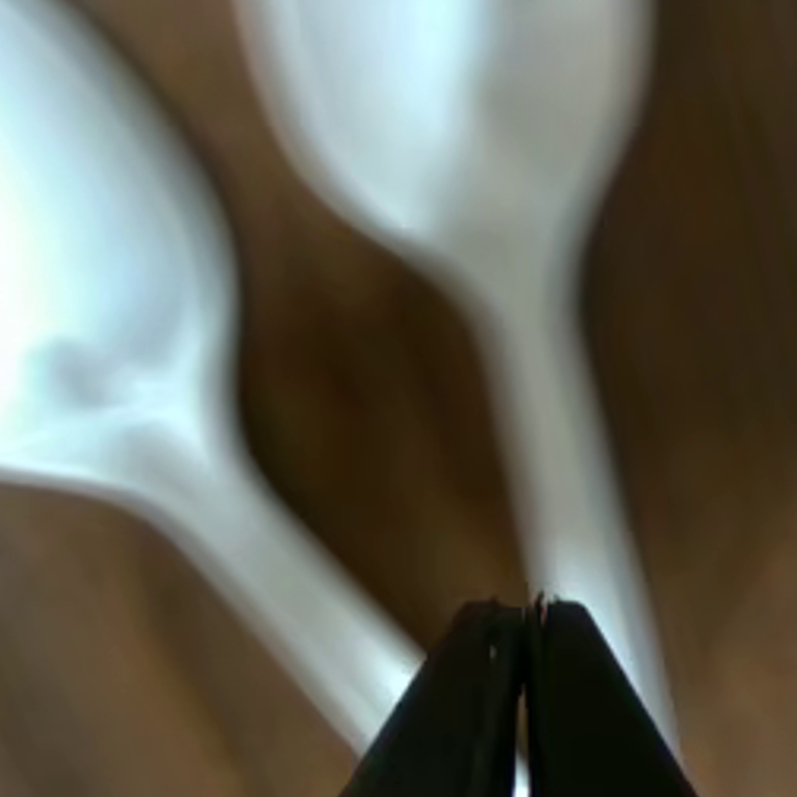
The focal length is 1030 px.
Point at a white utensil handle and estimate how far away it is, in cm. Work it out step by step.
Pixel: (570, 517)
Endpoints: (520, 540), (624, 513)
Span in the image = sqrt((624 - 520)**2 + (540 - 513)**2) = 107 px
Physical span ~ 1.5 cm
Distance from the camera = focal length * physical span / span in the image = 1030 * 1.5 / 107 = 14.4 cm
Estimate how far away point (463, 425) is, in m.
0.123
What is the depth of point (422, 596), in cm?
12.7
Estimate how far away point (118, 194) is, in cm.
10.1
